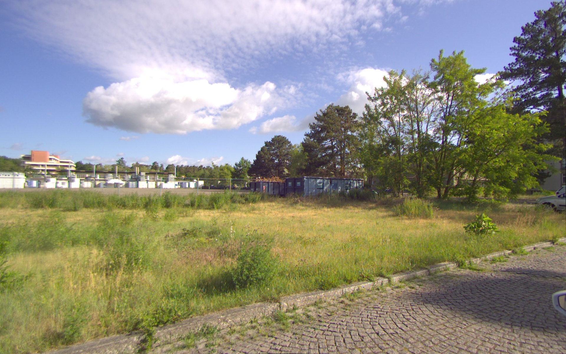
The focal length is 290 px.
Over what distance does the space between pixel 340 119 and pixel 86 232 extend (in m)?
63.9

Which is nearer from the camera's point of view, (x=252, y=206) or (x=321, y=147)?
(x=252, y=206)

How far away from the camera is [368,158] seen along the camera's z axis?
23.4 metres

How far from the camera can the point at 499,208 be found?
15742 mm

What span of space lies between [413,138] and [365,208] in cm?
972

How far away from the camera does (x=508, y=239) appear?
7380 millimetres

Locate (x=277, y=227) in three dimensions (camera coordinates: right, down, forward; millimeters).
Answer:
(-238, 1455, 9060)

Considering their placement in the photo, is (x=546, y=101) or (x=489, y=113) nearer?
(x=489, y=113)

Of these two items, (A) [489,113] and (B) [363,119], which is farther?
(B) [363,119]

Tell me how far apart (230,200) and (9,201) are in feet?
38.0

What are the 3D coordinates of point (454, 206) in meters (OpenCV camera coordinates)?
(9.37, 1.45, 16.05)

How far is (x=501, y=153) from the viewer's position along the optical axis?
1716 cm

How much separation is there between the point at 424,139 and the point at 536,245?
12226 millimetres

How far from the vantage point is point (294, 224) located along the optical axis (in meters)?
10.1

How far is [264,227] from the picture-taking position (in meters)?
9.36

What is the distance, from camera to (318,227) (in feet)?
30.9

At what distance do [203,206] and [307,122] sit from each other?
164 feet

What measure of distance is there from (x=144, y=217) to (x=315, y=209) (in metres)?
7.97

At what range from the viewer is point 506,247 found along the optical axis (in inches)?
279

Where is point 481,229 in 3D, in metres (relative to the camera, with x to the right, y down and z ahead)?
(5.39, 1.33, 7.97)

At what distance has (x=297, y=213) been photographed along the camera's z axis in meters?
13.6

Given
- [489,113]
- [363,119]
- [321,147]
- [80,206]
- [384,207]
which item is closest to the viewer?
[80,206]

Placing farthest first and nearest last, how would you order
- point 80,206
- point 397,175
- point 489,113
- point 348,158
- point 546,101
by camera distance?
point 348,158, point 546,101, point 397,175, point 489,113, point 80,206
